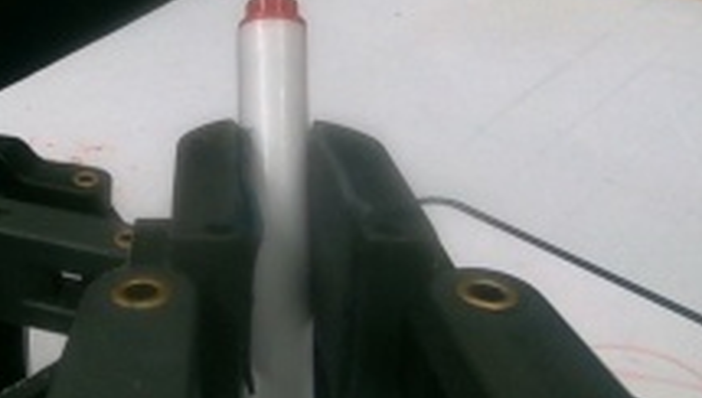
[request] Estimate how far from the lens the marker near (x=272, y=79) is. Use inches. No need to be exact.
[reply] 4 in
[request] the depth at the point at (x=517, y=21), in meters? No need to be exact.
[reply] 0.41 m
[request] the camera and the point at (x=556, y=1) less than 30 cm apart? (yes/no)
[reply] no
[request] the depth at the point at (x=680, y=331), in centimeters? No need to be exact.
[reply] 24 cm
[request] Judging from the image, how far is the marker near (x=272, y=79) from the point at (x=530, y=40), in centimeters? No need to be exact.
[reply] 32 cm
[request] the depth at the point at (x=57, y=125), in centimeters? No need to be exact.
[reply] 39 cm
